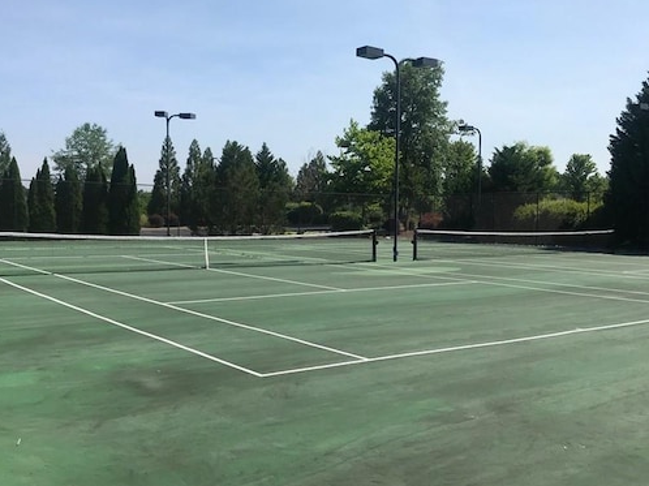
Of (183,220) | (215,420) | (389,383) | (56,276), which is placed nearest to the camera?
(215,420)

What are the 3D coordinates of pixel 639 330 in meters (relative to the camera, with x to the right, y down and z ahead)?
(4.17, 1.16, 9.27)

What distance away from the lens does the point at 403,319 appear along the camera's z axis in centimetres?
1001

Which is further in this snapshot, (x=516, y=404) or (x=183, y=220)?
(x=183, y=220)

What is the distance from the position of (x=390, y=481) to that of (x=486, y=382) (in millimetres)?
2589

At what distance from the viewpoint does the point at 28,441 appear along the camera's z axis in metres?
4.54

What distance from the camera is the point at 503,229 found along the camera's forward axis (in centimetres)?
4397

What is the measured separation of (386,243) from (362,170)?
1738 centimetres

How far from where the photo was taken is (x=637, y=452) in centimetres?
448

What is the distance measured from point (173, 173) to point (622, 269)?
64.7 m

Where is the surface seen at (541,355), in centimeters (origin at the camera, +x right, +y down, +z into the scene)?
(234, 121, 753)

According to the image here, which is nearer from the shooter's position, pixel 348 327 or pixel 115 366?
pixel 115 366

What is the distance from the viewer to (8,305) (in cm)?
1103

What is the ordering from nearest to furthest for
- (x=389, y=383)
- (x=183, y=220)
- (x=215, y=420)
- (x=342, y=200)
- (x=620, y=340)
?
(x=215, y=420) < (x=389, y=383) < (x=620, y=340) < (x=183, y=220) < (x=342, y=200)

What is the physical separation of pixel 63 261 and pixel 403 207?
3438 cm

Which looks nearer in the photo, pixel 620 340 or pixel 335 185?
pixel 620 340

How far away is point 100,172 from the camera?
132ft

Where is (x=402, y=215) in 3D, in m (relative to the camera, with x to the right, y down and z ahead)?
(5.83, -2.05, 52.78)

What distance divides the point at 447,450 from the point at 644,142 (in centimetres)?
3564

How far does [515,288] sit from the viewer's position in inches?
571

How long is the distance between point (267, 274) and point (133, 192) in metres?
23.9

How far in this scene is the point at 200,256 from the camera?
24.6m

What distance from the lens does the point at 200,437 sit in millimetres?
4679
